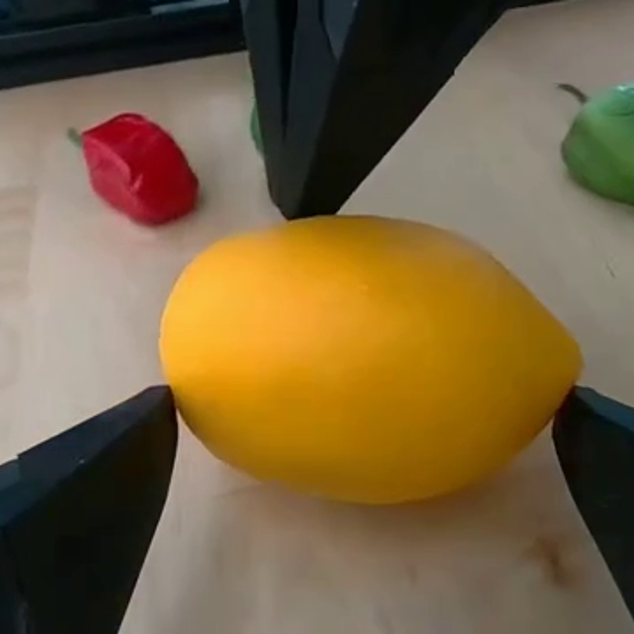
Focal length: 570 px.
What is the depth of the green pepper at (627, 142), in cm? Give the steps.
Real size ≈ 3.2 cm
Edge pixels: (627, 85), (627, 203)
Apparent size = 203 − 85 = 118 px
Distance = focal length × real size ÷ apparent size = 570 × 3.2 ÷ 118 = 15.5 cm
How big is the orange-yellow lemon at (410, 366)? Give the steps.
Real size ≈ 7.0 cm
Edge pixels: (161, 330), (569, 389)
Apparent size = √((569 − 161)² + (389 − 330)²) = 412 px
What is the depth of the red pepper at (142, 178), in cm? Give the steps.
Real size ≈ 3.5 cm
Edge pixels: (112, 118), (164, 222)
Apparent size = √((164 − 112)² + (222 − 118)²) = 116 px
Distance = focal length × real size ÷ apparent size = 570 × 3.5 ÷ 116 = 17.2 cm
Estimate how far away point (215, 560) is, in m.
0.113
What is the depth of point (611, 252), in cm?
15.3
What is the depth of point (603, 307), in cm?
14.3
